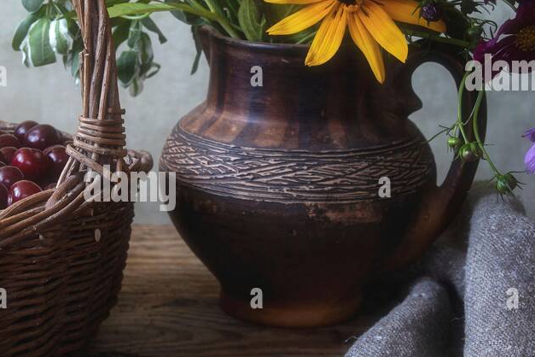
From where the picture was taken, the yellow rudbeckia flower at column 348, row 3 is about 74.5 cm away.
In the real scene, the yellow rudbeckia flower at column 348, row 3 and the jug handle at column 456, row 174 are separated by 13.6 cm, point to point.
Taking depth into account, the spot at pixel column 340, row 143 and the spot at pixel column 237, row 303 are 12.4 cm apart.
Looking through the camera, the jug handle at column 456, row 174 is about 83.1 cm away.
